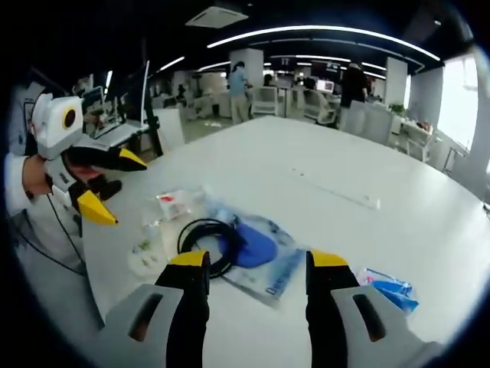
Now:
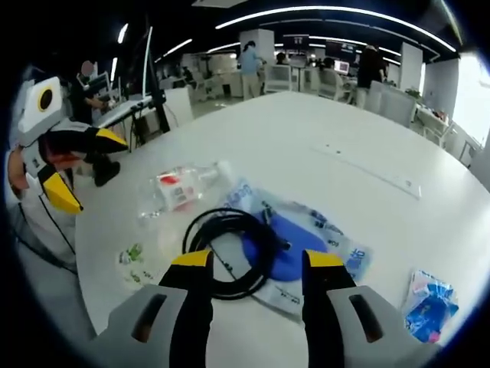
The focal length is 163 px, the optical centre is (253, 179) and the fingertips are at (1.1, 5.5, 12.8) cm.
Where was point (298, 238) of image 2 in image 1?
[257, 239]
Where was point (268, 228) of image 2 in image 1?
[235, 231]
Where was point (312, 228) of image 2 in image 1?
[268, 233]
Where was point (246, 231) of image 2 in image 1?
[221, 234]
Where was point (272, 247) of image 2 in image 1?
[237, 244]
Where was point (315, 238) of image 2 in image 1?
[269, 239]
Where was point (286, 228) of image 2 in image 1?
[248, 232]
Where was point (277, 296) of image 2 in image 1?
[241, 277]
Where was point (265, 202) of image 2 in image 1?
[236, 214]
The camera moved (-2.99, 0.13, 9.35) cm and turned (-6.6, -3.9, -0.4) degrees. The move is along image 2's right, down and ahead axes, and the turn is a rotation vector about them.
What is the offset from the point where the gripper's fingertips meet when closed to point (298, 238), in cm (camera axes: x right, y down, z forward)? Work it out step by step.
Match in image 1: (257, 239)
Lens distortion: too large to triangulate
Depth ≈ 17.8 cm
Right of the camera ≈ 5.4 cm
Down from the camera ≈ 7.0 cm
From the fingertips = (right, down, depth) − fingertips = (5.4, 7.0, 17.8) − (1.1, 5.5, 12.8) = (4.3, 1.5, 5.0) cm
Between the fingers? no
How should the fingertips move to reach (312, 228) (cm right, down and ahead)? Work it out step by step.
Match in image 1: (268, 233)
Lens distortion: too large to triangulate
Depth ≈ 19.3 cm
Right of the camera ≈ 7.6 cm
Down from the camera ≈ 6.4 cm
From the fingertips = (right, down, depth) − fingertips = (7.6, 6.4, 19.3) − (1.1, 5.5, 12.8) = (6.5, 0.9, 6.5) cm
Between the fingers? no
